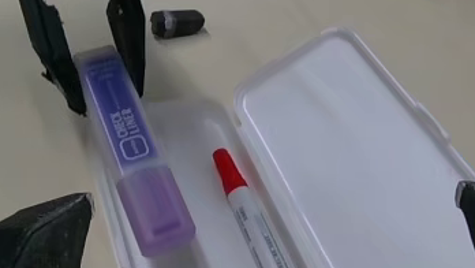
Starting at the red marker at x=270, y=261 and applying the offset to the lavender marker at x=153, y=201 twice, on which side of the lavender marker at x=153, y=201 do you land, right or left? left
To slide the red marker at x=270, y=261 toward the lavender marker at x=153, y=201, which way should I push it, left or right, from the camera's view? left
